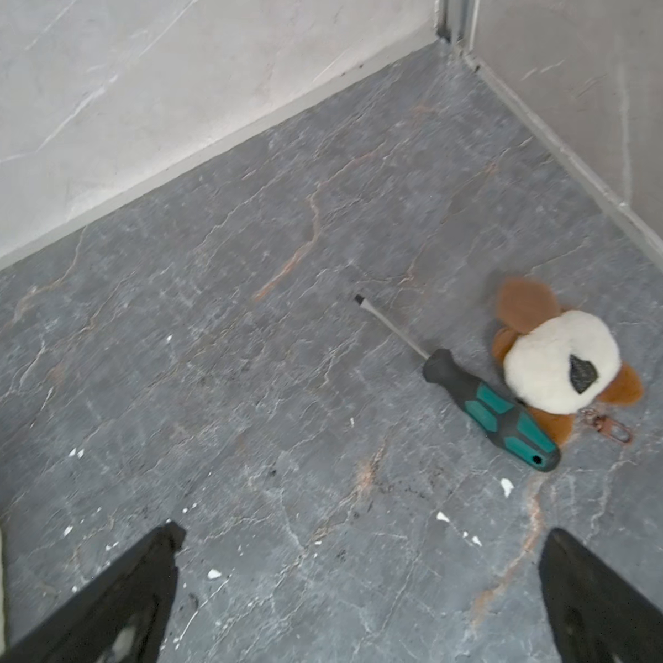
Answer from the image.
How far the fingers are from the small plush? Roughly 19.5 centimeters
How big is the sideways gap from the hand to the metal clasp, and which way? Right: 16.8 centimeters
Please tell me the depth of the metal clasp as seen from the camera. Roughly 26.0 centimeters
